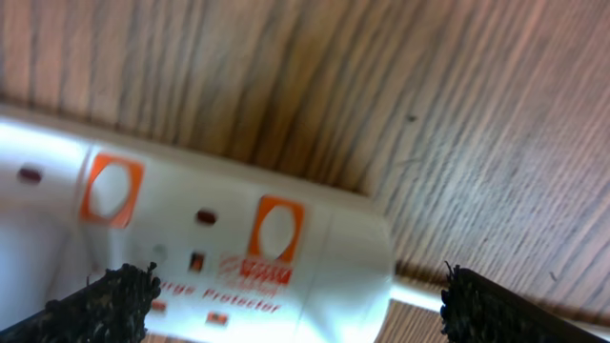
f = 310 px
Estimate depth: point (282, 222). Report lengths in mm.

roughly 102 mm

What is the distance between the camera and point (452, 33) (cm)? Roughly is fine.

roughly 11 cm

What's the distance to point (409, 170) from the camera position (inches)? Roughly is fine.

roughly 5 in

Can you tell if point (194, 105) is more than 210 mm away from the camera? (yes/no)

no

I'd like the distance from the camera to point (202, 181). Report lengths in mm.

roughly 99 mm

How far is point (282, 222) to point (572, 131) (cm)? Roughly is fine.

roughly 12 cm

